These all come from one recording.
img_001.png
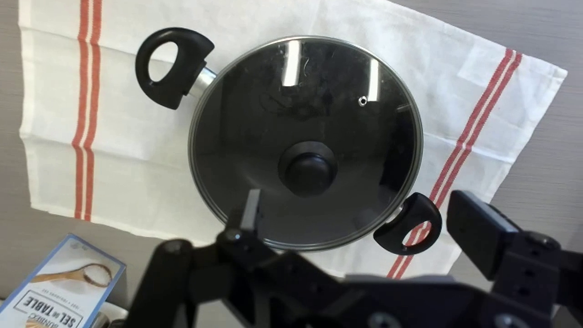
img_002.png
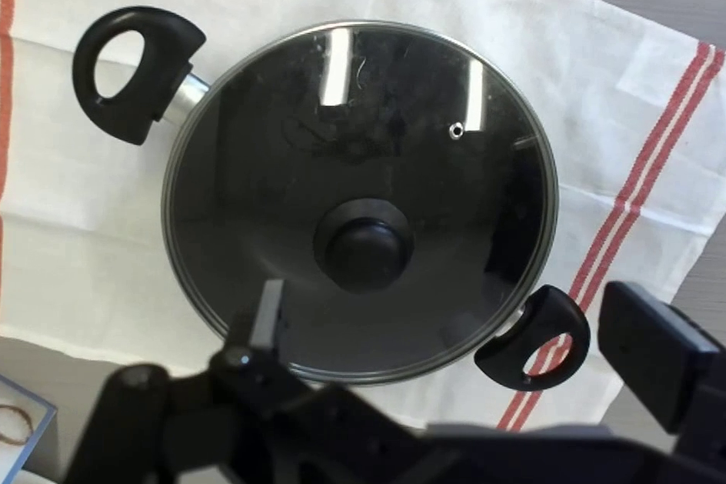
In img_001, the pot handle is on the right.
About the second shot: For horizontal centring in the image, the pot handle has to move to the left.
